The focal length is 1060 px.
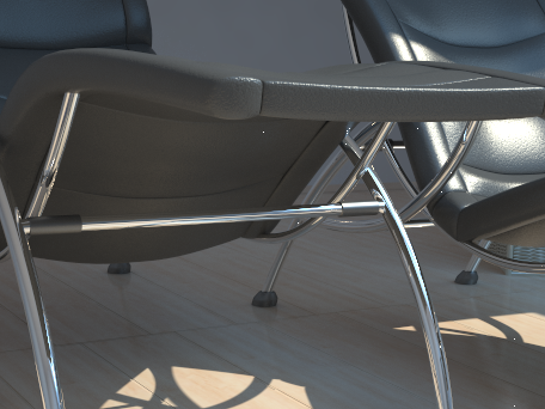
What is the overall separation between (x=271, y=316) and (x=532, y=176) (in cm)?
82

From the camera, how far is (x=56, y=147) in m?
1.77

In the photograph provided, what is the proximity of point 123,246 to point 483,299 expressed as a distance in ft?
4.44

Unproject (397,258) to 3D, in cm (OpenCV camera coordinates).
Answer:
(46, 20, 386)

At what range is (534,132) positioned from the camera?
2732mm

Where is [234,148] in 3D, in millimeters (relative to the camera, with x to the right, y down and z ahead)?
(-71, -105, 2066)

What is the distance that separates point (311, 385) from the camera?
2.34 metres

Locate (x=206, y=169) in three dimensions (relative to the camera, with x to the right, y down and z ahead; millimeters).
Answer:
(-129, -68, 2110)

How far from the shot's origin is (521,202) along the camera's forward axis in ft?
7.11

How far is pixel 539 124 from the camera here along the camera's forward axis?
9.03 ft

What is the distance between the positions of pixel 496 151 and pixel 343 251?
141 cm

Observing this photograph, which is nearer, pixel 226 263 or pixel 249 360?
pixel 249 360

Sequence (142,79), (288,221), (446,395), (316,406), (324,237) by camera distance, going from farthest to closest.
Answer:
(288,221) > (324,237) > (316,406) > (446,395) > (142,79)

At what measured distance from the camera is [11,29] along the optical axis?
2.94 m

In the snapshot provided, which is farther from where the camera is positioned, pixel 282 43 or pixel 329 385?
pixel 282 43

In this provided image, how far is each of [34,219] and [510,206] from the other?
974 mm

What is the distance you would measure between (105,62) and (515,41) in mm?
1643

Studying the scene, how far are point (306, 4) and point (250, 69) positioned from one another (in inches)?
160

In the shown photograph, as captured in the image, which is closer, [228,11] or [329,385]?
[329,385]

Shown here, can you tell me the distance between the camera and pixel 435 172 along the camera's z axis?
2.45m

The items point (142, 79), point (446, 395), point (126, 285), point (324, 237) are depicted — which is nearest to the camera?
point (142, 79)

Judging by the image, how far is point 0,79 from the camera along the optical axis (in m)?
2.77

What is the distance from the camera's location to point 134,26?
10.1 feet
